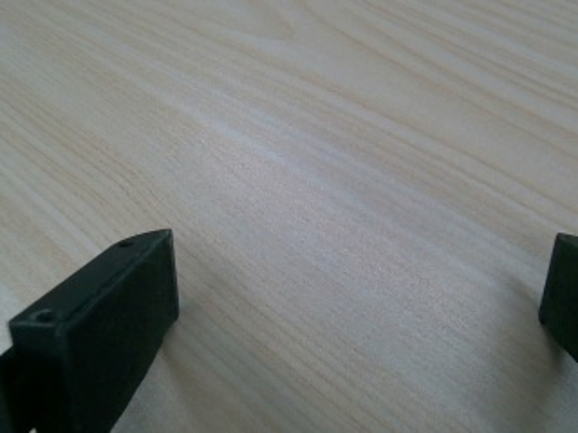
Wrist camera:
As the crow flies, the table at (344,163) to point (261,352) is 59 mm.
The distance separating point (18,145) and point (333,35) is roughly 113 mm.
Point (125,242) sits 79 mm from the camera.
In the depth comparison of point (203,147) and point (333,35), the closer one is point (203,147).
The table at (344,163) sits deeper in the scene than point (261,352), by 23 mm.
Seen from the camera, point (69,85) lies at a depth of 142 mm.
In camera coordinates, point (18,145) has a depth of 131 mm.
